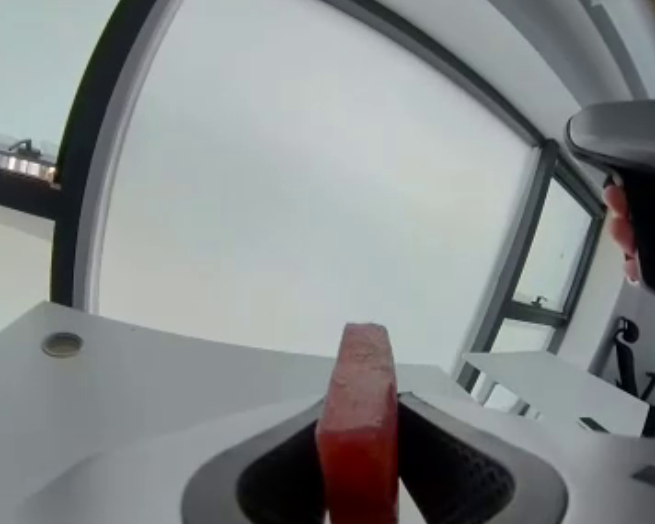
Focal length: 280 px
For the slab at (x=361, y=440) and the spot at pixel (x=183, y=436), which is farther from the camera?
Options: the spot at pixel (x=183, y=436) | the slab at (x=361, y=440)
the spot at pixel (x=183, y=436)
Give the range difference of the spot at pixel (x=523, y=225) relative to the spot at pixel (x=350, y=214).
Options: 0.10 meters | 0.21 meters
0.21 meters
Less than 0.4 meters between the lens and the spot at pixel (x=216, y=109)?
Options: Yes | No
No
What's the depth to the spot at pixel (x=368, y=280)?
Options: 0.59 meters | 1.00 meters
1.00 meters
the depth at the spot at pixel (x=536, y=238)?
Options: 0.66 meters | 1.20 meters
1.20 meters
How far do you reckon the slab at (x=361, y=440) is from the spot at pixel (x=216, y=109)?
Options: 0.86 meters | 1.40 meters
0.86 meters
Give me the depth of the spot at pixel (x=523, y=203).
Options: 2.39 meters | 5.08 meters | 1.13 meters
1.13 meters
